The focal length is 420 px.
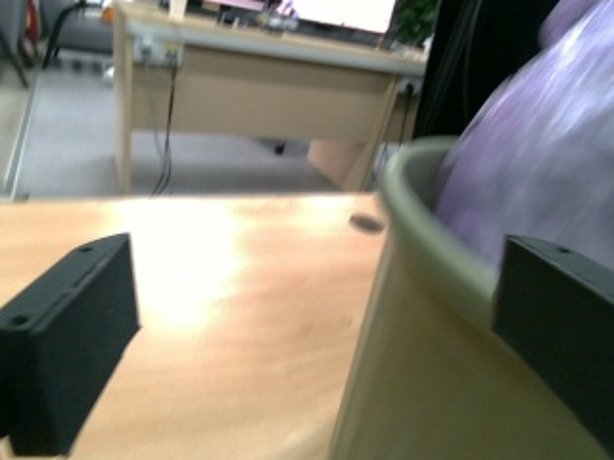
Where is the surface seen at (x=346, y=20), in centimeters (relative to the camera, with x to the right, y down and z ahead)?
(19.0, -103.6, 206.3)

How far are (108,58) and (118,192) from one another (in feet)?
7.13

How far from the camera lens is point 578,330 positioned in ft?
0.23

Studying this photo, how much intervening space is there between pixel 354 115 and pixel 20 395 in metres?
2.05

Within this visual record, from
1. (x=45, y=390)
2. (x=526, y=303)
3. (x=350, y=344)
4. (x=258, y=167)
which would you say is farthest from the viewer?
(x=258, y=167)

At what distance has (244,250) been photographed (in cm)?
46.2

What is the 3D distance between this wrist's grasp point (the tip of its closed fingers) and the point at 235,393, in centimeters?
22.6

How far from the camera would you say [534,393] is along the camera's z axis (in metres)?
0.12

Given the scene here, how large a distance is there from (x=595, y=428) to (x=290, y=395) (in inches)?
10.63

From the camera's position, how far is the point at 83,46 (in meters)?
3.18

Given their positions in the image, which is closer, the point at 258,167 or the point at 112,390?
the point at 112,390

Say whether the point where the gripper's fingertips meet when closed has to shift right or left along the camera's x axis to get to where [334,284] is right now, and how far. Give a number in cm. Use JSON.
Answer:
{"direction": "right", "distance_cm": 2.7}

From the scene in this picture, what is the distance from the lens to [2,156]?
1814mm

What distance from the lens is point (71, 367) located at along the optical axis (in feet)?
0.21

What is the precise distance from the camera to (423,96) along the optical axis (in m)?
1.66

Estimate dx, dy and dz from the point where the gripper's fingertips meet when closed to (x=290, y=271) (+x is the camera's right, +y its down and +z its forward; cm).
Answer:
(-2.0, 3.7, 33.6)

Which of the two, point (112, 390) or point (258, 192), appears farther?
point (258, 192)

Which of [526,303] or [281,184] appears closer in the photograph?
[526,303]

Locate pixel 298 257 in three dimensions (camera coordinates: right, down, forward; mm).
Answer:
(-11, 32, 475)

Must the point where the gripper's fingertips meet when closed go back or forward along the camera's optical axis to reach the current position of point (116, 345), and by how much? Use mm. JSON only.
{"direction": "back", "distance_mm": 35}

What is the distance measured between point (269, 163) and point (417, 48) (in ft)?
3.38

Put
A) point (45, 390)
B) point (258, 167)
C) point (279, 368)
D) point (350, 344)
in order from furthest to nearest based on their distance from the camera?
point (258, 167) → point (350, 344) → point (279, 368) → point (45, 390)

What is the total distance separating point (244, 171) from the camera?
231.6 centimetres

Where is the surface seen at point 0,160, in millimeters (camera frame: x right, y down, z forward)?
(-1383, -317, 1778)

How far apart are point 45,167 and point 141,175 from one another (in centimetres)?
41.8

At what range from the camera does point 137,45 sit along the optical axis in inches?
55.16

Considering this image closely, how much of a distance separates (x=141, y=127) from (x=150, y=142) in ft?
2.50
